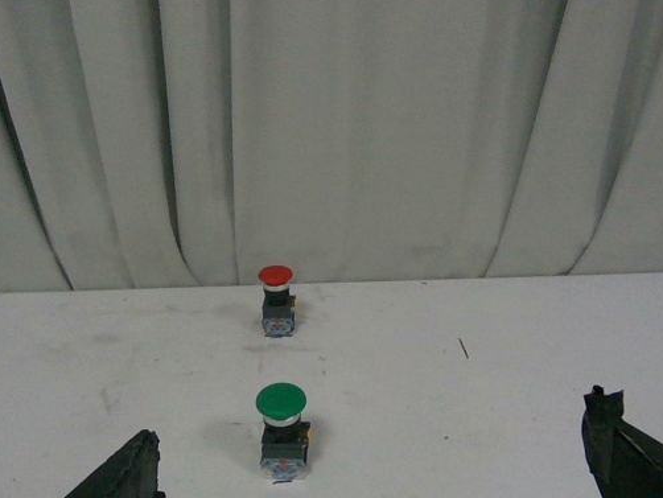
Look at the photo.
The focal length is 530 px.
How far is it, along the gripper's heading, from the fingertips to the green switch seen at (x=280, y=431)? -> 8.8 inches
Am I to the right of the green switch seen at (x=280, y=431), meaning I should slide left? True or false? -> true
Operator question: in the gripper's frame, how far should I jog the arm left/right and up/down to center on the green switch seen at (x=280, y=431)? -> 1.2 inches left, 8.1 inches down
